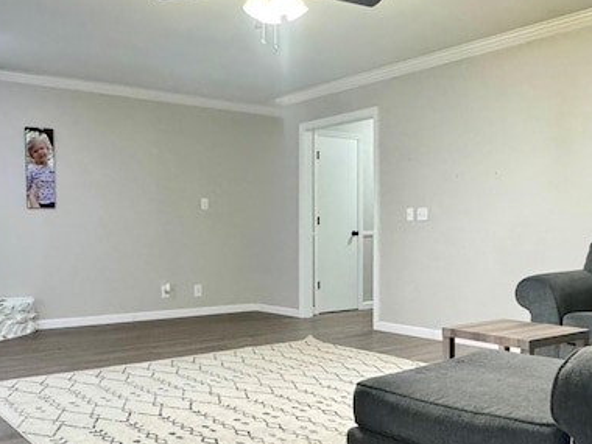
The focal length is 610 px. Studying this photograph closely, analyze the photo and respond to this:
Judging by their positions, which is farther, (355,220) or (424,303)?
(355,220)

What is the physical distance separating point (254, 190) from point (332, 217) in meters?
0.97

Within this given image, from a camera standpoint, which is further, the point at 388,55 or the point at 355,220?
the point at 355,220

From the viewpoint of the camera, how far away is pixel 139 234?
6346mm

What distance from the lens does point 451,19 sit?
424 centimetres

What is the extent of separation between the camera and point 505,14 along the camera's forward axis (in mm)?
4161

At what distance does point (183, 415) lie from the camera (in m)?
3.04

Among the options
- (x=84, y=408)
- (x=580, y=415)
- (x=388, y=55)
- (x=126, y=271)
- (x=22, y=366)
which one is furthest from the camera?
(x=126, y=271)

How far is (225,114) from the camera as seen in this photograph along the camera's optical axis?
696 centimetres

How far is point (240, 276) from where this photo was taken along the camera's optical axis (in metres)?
7.03

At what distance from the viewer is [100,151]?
6129 mm

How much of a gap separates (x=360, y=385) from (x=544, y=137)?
127 inches

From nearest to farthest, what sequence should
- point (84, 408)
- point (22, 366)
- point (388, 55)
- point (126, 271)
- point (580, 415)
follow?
point (580, 415) → point (84, 408) → point (22, 366) → point (388, 55) → point (126, 271)

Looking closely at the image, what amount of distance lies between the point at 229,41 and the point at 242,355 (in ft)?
7.78

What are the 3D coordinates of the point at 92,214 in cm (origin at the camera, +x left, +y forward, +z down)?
(201, 607, -7)

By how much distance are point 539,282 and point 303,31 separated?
95.0 inches

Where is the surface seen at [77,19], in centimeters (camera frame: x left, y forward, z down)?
(147, 420, -135)

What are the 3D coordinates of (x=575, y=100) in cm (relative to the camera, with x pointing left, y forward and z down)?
(-195, 424, -84)

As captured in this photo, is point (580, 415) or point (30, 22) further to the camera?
point (30, 22)

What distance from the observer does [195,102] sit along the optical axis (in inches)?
265

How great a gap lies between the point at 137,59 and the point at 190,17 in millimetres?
1244

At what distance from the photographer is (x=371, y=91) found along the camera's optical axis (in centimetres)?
583

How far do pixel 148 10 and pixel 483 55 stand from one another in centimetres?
257
